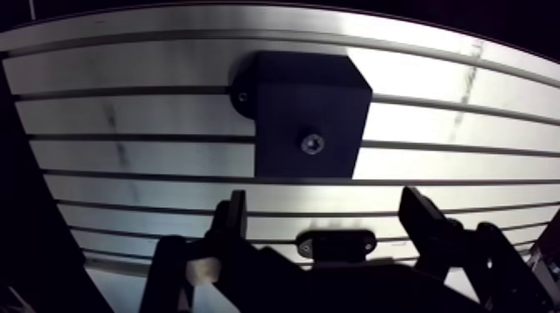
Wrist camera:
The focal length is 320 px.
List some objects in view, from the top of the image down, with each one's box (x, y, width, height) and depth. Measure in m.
1. black plastic bracket: [230, 52, 142, 126]; 0.202 m
2. metal bolt: [301, 134, 24, 21]; 0.212 m
3. black plastic bracket: [296, 230, 81, 33]; 0.379 m

